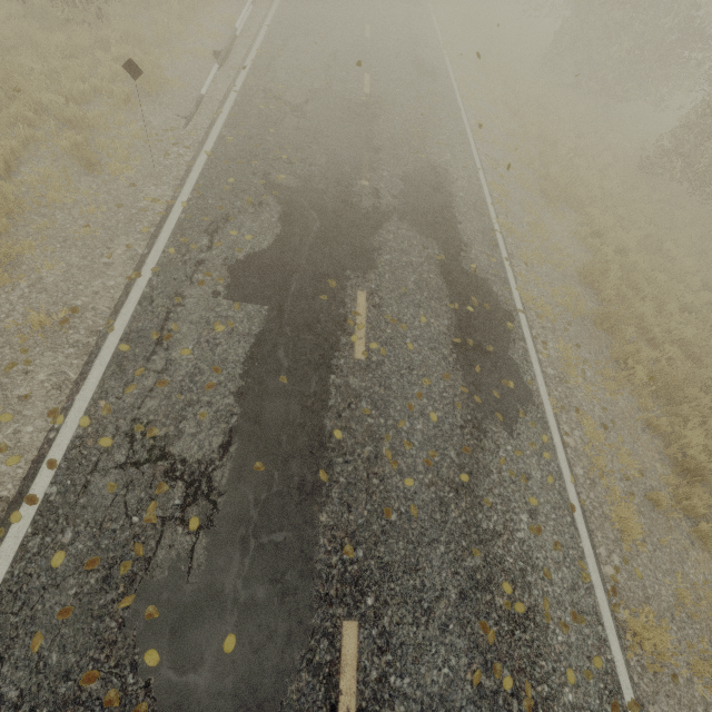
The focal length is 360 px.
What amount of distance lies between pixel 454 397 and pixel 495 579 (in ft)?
8.50

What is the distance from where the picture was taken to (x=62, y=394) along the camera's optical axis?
15.4 ft

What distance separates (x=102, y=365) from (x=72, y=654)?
3205 millimetres

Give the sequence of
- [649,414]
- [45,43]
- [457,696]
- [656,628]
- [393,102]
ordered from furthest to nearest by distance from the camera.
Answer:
[393,102] > [45,43] > [649,414] > [656,628] > [457,696]

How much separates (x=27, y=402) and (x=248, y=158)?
6.42 m

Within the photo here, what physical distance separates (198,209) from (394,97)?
337 inches

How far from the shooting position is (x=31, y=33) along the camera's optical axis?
8023 millimetres

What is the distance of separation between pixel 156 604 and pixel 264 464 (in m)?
1.74

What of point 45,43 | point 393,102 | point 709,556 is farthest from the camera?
point 393,102

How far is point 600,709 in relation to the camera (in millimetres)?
4238

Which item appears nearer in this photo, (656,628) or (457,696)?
(457,696)

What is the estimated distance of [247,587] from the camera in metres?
3.92

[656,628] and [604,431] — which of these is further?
[604,431]

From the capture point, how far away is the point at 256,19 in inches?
503

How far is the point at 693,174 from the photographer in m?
12.2

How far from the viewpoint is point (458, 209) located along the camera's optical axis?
30.1 ft

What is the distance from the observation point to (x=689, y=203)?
43.1ft

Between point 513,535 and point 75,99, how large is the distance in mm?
12120

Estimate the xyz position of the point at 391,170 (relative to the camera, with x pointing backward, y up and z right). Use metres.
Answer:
(-9.23, 4.80, 0.91)

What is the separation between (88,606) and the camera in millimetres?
3566

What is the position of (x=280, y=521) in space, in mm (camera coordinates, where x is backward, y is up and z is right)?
(-4344, -2016, -916)

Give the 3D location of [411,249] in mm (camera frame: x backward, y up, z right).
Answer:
(-7746, 2312, 1198)

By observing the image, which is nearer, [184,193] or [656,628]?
[656,628]
